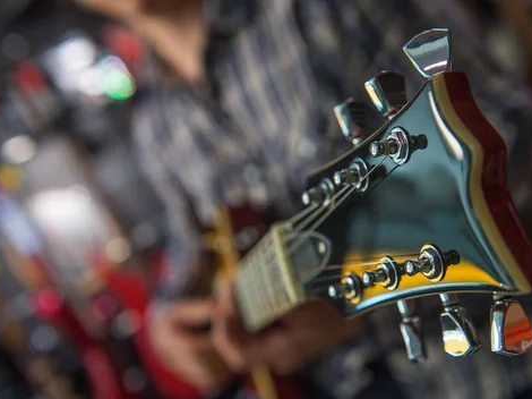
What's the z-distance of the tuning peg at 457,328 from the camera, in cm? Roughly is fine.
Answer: 42 cm
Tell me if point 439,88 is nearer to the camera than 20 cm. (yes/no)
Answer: No
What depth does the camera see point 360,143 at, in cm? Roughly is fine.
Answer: 48 cm
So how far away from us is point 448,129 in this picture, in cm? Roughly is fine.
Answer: 42 cm
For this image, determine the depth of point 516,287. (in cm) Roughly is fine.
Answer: 41 cm
